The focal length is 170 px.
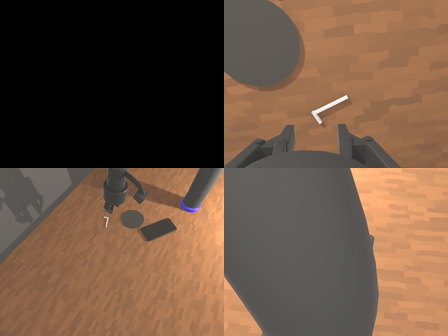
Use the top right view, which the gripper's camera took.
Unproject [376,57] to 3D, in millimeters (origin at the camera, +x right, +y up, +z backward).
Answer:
(50, 33, -215)

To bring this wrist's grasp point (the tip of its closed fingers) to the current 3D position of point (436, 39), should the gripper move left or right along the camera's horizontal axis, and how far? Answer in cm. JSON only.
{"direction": "right", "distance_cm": 13.9}

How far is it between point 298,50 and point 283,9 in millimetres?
45

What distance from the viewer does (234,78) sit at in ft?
0.70

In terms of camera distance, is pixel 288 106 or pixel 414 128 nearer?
pixel 288 106

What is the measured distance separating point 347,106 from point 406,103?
0.08 m

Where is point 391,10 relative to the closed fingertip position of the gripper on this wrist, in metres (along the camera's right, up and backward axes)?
(0.079, 0.125, -0.049)

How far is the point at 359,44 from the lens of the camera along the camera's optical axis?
207mm

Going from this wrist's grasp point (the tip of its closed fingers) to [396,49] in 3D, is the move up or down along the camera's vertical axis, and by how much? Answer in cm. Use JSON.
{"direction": "up", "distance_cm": 8.4}

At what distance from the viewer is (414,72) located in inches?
8.90

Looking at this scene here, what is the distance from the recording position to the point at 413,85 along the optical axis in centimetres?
23.4

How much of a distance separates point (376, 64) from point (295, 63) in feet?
0.33

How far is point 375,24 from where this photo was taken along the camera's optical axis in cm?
19.9

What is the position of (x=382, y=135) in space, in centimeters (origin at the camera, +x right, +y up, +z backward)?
(7.1, -7.9, -26.5)

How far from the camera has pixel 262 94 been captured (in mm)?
225

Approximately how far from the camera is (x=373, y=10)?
193 mm

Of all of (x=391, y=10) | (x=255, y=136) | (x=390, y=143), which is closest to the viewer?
(x=391, y=10)

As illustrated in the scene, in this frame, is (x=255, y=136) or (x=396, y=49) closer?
(x=396, y=49)

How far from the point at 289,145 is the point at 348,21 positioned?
5.65 inches

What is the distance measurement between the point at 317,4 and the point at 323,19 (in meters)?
0.02

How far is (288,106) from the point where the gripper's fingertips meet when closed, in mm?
102

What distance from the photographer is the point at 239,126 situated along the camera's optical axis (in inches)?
9.53

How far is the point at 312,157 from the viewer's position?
6.6 cm

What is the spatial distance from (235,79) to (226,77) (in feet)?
0.04

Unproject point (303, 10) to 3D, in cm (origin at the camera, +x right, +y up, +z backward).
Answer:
(-3.6, 8.0, -18.9)

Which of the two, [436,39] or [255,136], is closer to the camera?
[436,39]

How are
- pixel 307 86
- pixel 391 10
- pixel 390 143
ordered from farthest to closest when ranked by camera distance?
pixel 390 143 → pixel 307 86 → pixel 391 10
